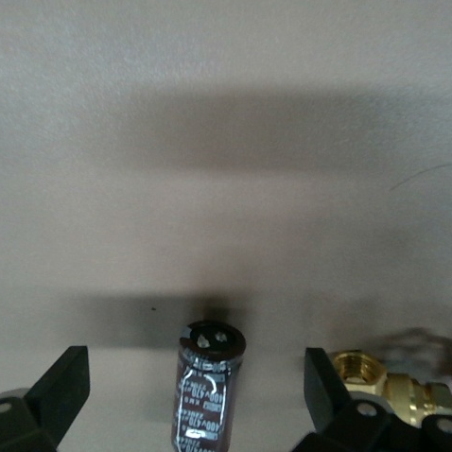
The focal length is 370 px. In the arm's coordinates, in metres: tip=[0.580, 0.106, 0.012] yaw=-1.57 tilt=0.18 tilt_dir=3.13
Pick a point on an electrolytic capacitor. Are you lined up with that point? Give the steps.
Electrolytic capacitor: at (209, 386)
Where the gripper would land: (196, 367)
Gap right in the image ≈ 0.006 m
Gap up in the image ≈ -0.004 m
Image right, in the arm's axes = (cos(yaw), sin(yaw)) = (cos(-1.57), sin(-1.57)) = (0.001, -1.000)
Image up, in the arm's axes = (-sin(yaw), cos(yaw)) = (1.000, 0.001)
Move = gap right · image right + gap up · image up = 0.006 · (0.001, -1.000) + (-0.004) · (1.000, 0.001) = (-0.004, -0.006) m
New position = tip + move = (0.580, 0.106) + (-0.004, -0.006) = (0.576, 0.100) m
Length of the move = √((-0.004)² + (-0.006)²) = 0.007 m
Lined up (within 0.02 m)? 0.007 < 0.02, so yes
